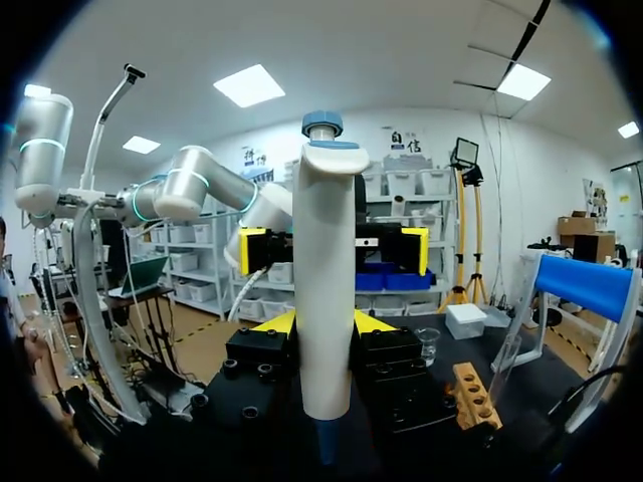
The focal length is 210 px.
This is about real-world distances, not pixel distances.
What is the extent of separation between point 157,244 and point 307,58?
11.434 feet

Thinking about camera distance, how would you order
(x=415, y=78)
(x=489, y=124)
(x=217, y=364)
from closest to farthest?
1. (x=217, y=364)
2. (x=415, y=78)
3. (x=489, y=124)

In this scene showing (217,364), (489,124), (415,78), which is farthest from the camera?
(489,124)

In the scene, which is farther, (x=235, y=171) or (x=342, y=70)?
(x=235, y=171)

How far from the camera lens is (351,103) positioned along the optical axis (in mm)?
2257

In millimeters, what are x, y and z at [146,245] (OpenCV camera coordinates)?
(-3548, 209, 3067)

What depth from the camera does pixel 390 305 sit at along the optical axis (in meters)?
2.061

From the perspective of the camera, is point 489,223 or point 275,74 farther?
point 489,223

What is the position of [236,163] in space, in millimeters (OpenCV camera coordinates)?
(-1320, -1062, 2817)

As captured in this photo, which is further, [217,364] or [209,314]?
[209,314]

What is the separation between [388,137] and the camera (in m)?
2.291

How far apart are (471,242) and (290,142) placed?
101.96 inches

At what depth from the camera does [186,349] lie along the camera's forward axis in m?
1.473

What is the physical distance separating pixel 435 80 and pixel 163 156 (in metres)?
4.626

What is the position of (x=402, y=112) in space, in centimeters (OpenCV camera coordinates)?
(96.3, -153.8, 223.2)

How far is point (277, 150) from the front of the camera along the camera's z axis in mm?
2649

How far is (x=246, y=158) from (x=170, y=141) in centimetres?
154.4

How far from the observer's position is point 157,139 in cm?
237.6

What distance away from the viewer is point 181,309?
243.2cm

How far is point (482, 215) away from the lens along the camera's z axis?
2015 mm

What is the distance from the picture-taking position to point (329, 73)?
1666mm

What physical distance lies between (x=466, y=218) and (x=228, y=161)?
3341 millimetres

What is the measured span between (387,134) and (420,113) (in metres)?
0.558
